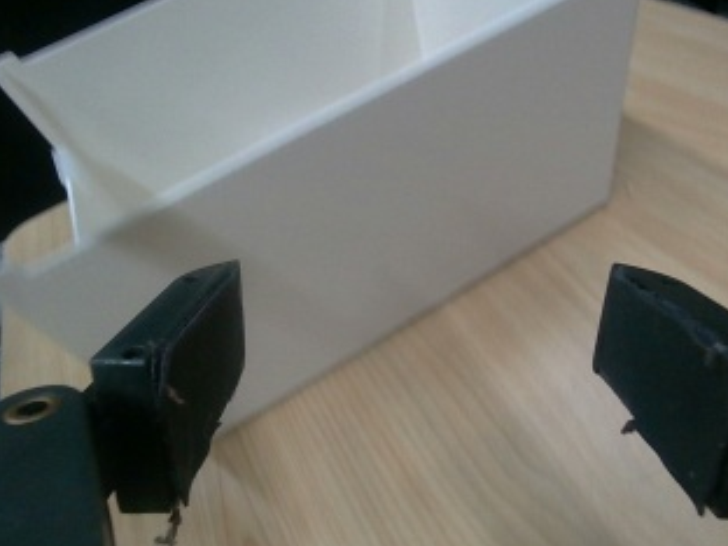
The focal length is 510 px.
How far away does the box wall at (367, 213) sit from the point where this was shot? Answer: 0.221 m
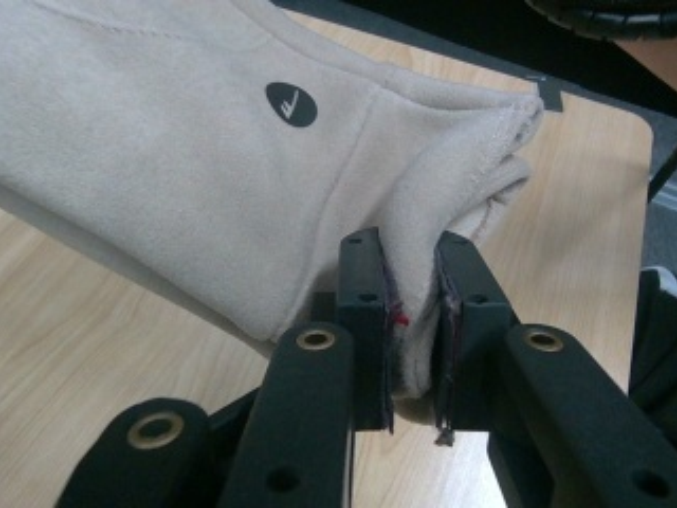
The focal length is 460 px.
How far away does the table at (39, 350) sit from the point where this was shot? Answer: 0.290 m
